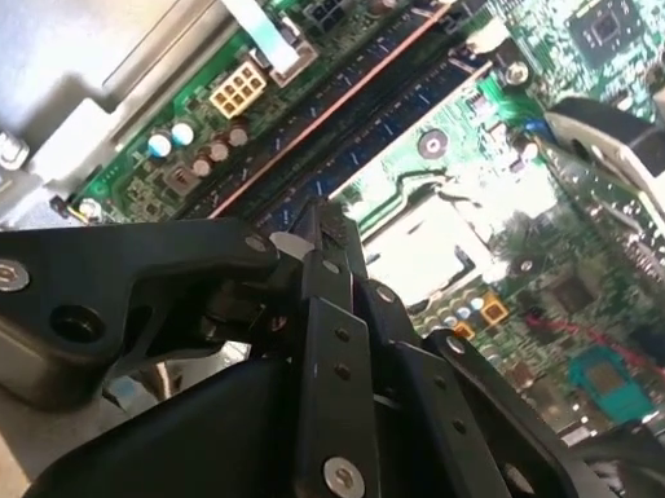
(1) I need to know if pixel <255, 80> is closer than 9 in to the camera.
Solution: yes
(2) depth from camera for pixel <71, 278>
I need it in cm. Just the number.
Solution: 7.3
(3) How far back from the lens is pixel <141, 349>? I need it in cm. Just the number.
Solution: 9.3
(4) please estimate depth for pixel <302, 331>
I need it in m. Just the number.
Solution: 0.089
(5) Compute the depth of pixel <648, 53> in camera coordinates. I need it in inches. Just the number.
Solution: 7.7
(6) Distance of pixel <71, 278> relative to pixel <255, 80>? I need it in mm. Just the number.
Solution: 122
